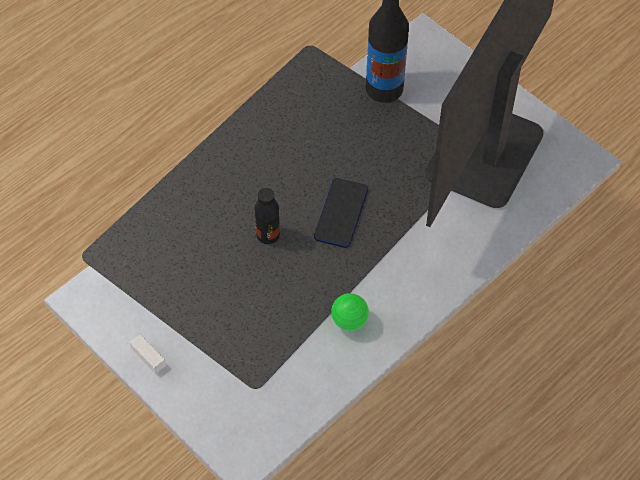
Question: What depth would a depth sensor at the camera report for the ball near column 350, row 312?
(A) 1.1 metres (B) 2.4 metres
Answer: (B)

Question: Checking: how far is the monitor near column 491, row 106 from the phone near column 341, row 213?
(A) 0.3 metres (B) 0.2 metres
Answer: (A)

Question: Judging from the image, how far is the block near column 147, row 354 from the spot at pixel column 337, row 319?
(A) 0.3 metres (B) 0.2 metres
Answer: (A)

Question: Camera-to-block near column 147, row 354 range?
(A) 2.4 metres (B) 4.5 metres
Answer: (A)

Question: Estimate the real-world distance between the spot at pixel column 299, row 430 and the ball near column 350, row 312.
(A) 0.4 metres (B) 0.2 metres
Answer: (B)

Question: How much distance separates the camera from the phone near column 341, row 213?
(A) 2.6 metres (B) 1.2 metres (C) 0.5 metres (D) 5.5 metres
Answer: (A)

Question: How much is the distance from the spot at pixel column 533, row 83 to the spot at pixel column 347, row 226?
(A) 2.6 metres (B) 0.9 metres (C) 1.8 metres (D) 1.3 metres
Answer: (D)

